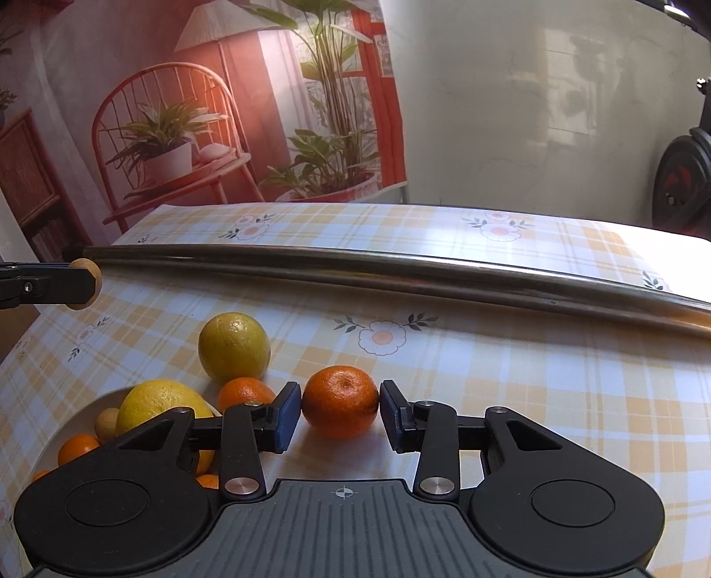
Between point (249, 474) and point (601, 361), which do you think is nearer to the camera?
point (249, 474)

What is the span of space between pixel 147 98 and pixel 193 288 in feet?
2.313

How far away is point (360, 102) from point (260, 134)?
31.3 centimetres

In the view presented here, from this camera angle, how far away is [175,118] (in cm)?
68.2

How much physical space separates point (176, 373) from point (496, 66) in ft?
4.112

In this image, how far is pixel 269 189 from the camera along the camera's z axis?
92.7cm

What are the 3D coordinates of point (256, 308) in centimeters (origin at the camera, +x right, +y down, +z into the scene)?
(-6.8, -0.2, 26.2)

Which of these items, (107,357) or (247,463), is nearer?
(247,463)

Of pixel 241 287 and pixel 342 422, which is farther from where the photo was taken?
pixel 241 287

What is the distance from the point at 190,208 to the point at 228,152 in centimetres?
40.0

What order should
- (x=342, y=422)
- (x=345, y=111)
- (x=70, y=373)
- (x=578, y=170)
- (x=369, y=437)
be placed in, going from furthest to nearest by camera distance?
(x=578, y=170)
(x=345, y=111)
(x=70, y=373)
(x=369, y=437)
(x=342, y=422)

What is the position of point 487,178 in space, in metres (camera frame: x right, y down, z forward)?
(0.569, -0.513, 1.130)

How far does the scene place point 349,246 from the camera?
303mm

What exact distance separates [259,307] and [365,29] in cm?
94.5

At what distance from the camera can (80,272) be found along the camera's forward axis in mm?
128

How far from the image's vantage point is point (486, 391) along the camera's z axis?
17.0 centimetres

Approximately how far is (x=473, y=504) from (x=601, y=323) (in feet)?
0.669

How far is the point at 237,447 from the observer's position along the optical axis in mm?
73

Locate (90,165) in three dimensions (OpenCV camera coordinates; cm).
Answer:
(-67.6, -39.3, 64.1)

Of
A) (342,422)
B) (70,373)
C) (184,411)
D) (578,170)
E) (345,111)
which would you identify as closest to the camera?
(184,411)

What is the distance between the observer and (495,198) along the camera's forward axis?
116.9 cm

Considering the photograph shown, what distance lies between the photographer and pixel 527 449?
0.072 meters

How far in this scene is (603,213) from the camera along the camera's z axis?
98.7cm
